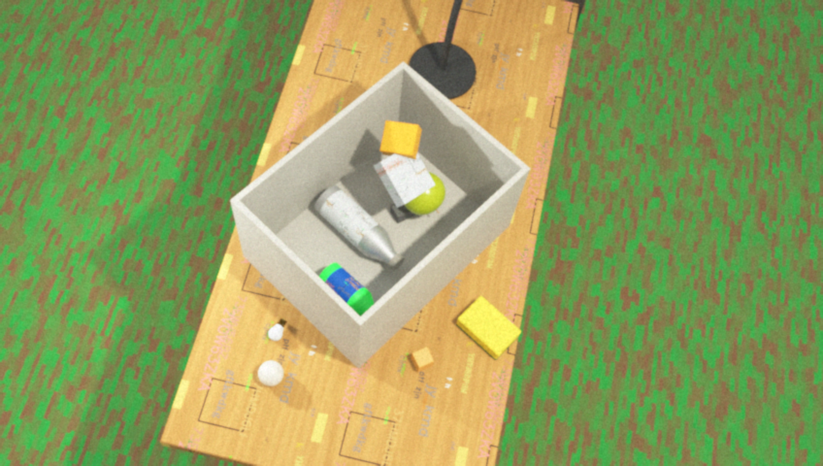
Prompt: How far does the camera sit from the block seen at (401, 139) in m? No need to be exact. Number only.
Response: 1.6

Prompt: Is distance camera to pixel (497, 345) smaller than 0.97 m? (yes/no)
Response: no

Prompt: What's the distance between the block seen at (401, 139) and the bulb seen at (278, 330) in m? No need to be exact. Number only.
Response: 0.4

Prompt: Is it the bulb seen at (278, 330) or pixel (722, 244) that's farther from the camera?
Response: pixel (722, 244)

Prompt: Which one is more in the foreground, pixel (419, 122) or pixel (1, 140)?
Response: pixel (419, 122)

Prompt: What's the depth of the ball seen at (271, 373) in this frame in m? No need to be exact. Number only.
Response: 1.6

